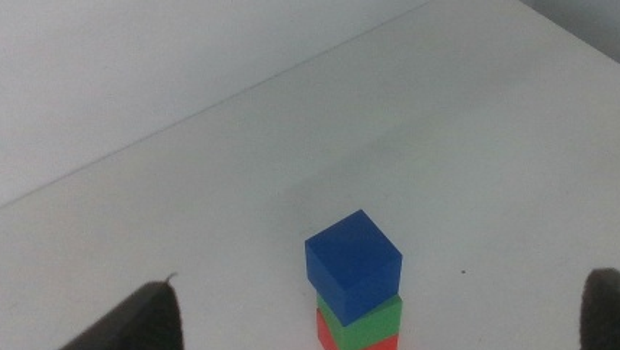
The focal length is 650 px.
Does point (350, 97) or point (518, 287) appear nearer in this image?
point (518, 287)

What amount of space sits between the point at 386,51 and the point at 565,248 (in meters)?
0.335

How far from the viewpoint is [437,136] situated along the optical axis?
2.354ft

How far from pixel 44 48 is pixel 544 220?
0.499 metres

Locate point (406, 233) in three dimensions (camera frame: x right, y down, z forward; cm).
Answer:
(9.6, 5.8, 64.3)

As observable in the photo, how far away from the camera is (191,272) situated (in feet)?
2.097

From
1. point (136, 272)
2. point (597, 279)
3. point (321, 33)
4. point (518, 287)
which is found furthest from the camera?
point (321, 33)

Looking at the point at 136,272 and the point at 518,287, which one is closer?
the point at 518,287

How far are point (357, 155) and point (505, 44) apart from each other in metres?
0.259

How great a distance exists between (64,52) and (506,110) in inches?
18.33

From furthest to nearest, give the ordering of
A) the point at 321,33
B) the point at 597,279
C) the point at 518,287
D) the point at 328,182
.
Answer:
the point at 321,33
the point at 328,182
the point at 518,287
the point at 597,279

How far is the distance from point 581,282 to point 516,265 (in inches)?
2.37

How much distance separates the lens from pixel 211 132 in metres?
0.752

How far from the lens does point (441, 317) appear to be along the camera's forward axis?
0.583 m

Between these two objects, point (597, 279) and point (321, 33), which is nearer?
point (597, 279)

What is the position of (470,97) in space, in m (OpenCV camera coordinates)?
(0.188, -0.091, 0.752)

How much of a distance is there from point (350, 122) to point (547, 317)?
303 millimetres

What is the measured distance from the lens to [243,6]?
0.709 meters

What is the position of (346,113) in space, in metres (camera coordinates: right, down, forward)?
(0.042, -0.071, 0.752)

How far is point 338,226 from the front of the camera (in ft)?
1.526

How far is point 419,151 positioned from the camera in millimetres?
708

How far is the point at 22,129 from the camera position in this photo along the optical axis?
659 mm

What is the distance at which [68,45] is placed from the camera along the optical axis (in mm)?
628
